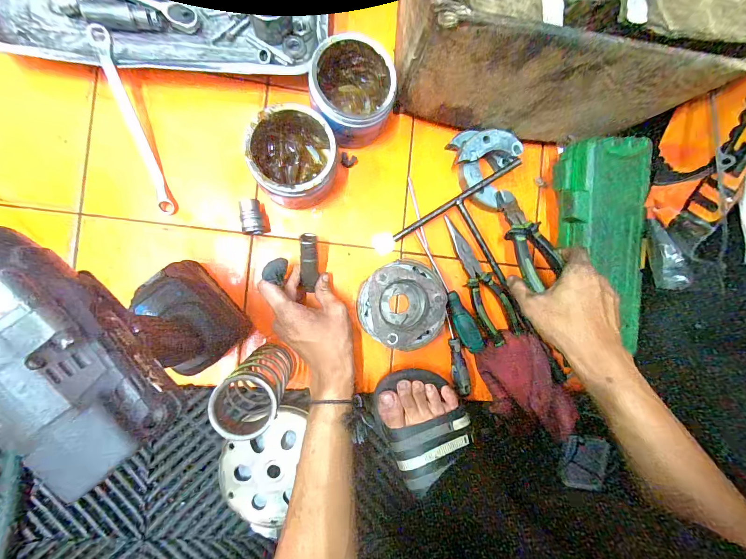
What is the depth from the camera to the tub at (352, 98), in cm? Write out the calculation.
Edge pixels: (352, 32), (352, 149)
True size parallel to the image plane ≈ 14.1 cm
Size in pixels = 149 - 32 = 117 px
Focal length ≈ 330 px
Depth = focal length × true size / size in pixels = 330 × 14.1 / 117 = 39.8 cm
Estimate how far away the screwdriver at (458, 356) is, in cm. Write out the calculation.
Edge pixels: (448, 314), (464, 397)
True size parallel to the image plane ≈ 11.6 cm
Size in pixels = √((464 - 448)² + (397 - 314)²) = 85 px
Depth = focal length × true size / size in pixels = 330 × 11.6 / 85 = 45.0 cm
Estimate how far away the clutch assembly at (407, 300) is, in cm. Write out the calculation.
Edge pixels: (356, 305), (447, 305)
True size parallel to the image plane ≈ 12.0 cm
Size in pixels = 447 - 356 = 91 px
Depth = focal length × true size / size in pixels = 330 × 12.0 / 91 = 43.5 cm
